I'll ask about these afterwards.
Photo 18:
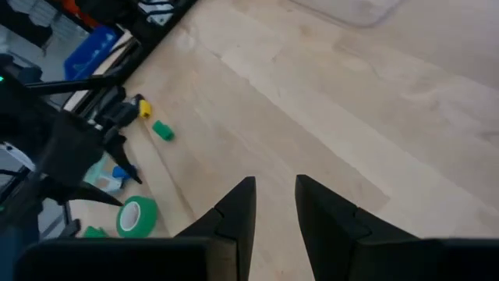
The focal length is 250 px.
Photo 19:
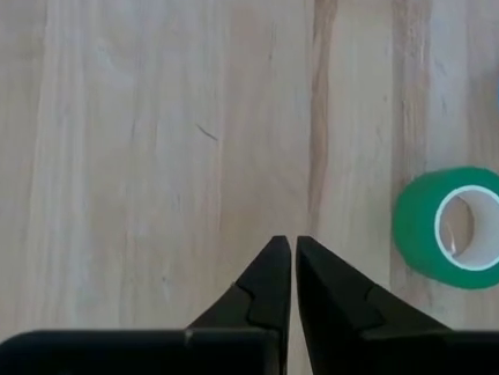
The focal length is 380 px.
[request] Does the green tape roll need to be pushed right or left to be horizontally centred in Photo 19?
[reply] left
